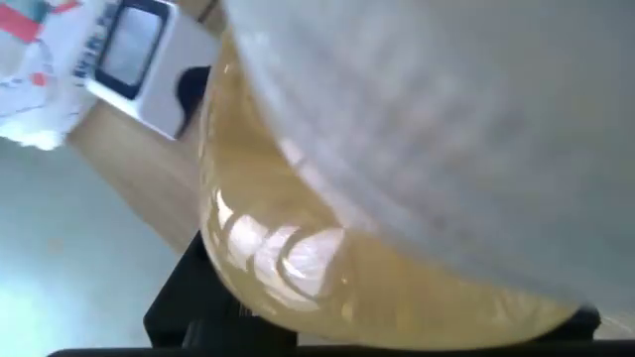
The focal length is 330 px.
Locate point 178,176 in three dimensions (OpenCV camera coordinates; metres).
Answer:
(-0.135, -0.001, 0.315)

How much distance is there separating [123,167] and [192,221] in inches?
5.04

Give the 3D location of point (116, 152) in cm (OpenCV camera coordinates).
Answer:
(-22.7, -2.9, 36.4)

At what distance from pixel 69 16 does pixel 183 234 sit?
0.249 m

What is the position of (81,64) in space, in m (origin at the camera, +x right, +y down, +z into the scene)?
(-0.247, -0.120, 0.336)

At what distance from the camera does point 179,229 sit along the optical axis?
0.971 ft

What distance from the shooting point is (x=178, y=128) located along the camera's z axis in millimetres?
304

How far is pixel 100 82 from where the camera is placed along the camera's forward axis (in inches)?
11.64

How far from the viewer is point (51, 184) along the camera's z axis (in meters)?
1.584

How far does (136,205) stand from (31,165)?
6.240 ft

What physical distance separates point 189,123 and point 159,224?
10.2 centimetres

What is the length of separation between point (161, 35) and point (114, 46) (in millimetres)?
67

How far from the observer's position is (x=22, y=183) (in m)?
1.661

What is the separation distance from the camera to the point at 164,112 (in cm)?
28.7

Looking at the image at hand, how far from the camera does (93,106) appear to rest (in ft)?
1.326

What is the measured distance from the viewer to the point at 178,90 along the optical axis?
0.944ft

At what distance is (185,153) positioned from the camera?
0.320 m
